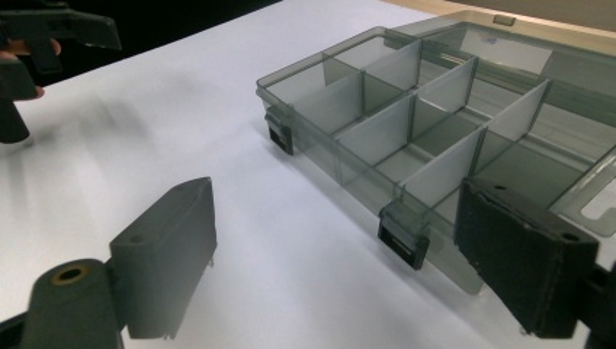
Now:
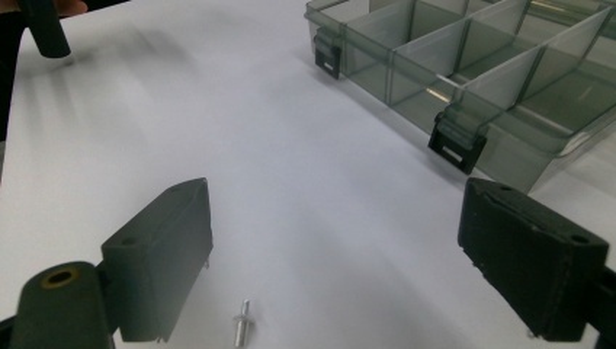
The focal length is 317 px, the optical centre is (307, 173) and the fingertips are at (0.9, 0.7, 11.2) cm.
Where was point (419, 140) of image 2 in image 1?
[370, 226]
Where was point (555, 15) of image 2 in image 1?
[501, 80]
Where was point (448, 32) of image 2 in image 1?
[393, 111]
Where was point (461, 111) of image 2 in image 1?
[402, 210]
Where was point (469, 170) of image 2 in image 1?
[419, 265]
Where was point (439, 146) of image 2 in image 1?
[388, 238]
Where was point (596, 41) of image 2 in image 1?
[540, 109]
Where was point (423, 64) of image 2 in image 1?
[367, 151]
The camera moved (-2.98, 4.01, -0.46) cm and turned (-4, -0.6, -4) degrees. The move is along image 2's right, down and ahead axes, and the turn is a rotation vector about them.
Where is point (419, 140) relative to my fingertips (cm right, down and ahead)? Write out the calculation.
In image 1: (370, 226)
Lens distortion: small
Corrected for the turn = (370, 226) rotated by (4, 0.6, 4) degrees = (370, 208)
Shift in y = 208 - 140 = 68 px
Pixels from centre = 208 - 173 = 35 px
Depth = (focal length · move down - pixels from centre · move ahead) / shift = (317 · 4.01 - 35 · (-0.46)) / 68 = (1271.17 - (-16.1)) / 68 = 1287.27 / 68 = 18.9 cm
Right of the camera = (x - centre x) · depth / focal length = (419 - 307) · 18.9 / 317 = 6.7 cm
Down from the camera = (y - centre y) · depth / focal length = (140 - 173) · 18.9 / 317 = -2.0 cm
Offset = (right, down, depth) - fingertips = (6.7, -2.0, 18.9) - (0.9, 0.7, 11.2) = (5.8, -2.7, 7.7) cm
Between the fingers? no
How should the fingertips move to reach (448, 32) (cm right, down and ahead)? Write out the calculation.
In image 1: (393, 111)
Lens distortion: small
Corrected for the turn = (393, 111) rotated by (4, 0.6, 4) degrees = (403, 94)
Shift in y = 94 - 32 = 62 px
Pixels from centre = 94 - 173 = -79 px
Depth = (focal length · move down - pixels from centre · move ahead) / shift = (317 · 4.01 - (-79) · (-0.46)) / 62 = (1271.17 - 36.34) / 62 = 1234.83 / 62 = 19.9 cm
Right of the camera = (x - centre x) · depth / focal length = (448 - 307) · 19.9 / 317 = 8.9 cm
Down from the camera = (y - centre y) · depth / focal length = (32 - 173) · 19.9 / 317 = -8.9 cm
Offset = (right, down, depth) - fingertips = (8.9, -8.9, 19.9) - (0.9, 0.7, 11.2) = (8.0, -9.6, 8.7) cm
Between the fingers? no
